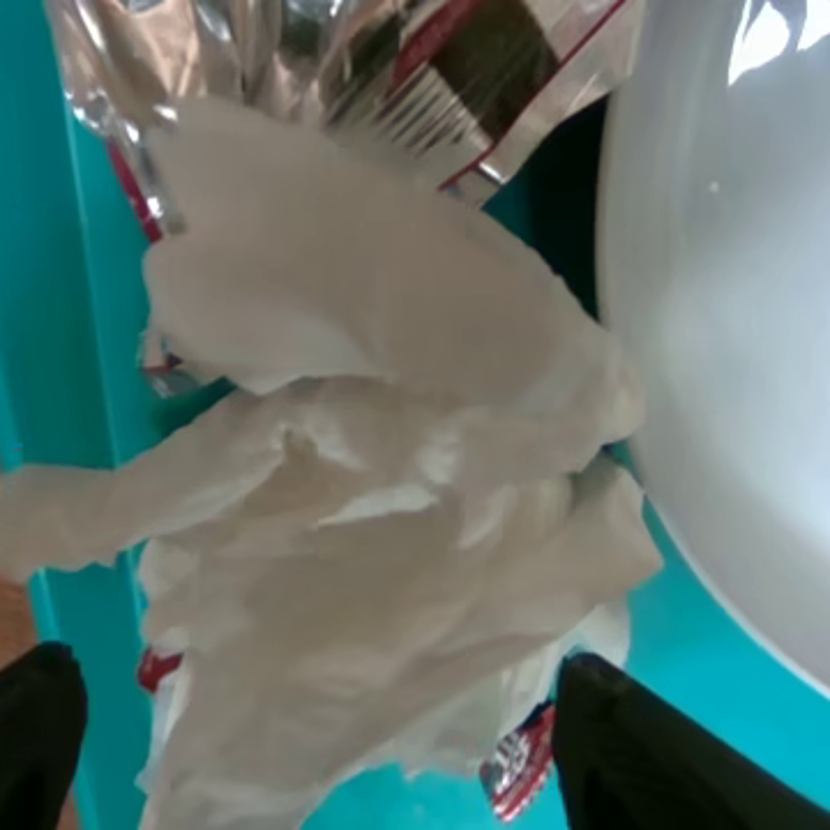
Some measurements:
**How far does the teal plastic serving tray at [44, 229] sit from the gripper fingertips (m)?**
0.086

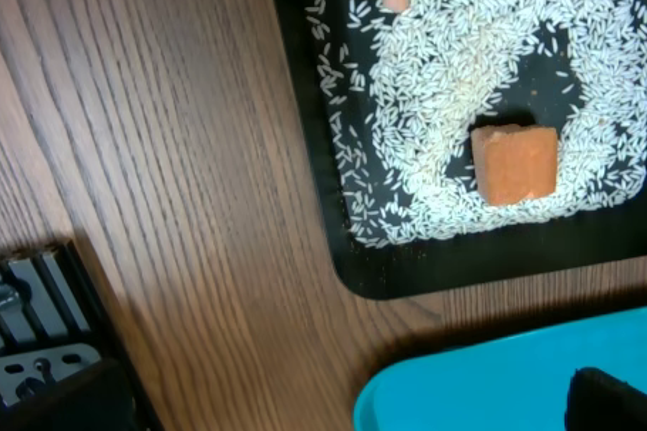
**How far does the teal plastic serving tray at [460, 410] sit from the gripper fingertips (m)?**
0.259

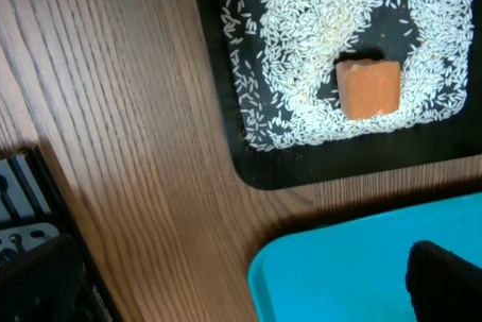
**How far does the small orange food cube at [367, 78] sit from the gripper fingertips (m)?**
0.164

